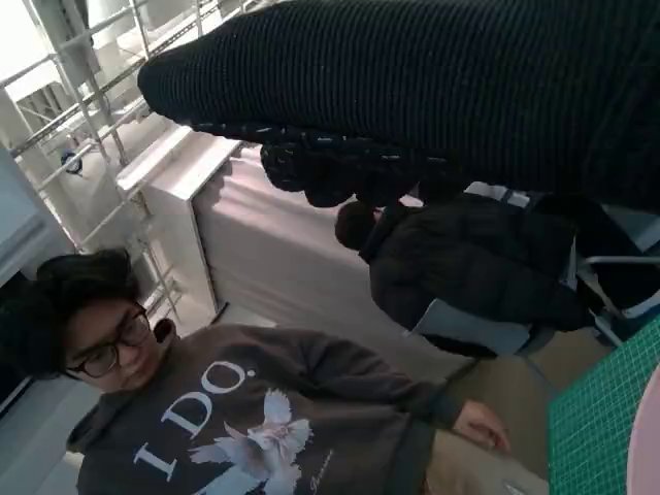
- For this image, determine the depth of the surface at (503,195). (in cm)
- approximately 148.4 centimeters
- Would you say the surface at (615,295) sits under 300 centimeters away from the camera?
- yes
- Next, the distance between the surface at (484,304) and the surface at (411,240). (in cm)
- approximately 32.2 centimeters
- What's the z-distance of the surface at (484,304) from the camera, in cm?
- approximately 125.7 centimeters
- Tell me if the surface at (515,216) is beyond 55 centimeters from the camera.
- yes
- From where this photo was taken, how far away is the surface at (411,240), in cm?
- approximately 143.2 centimeters
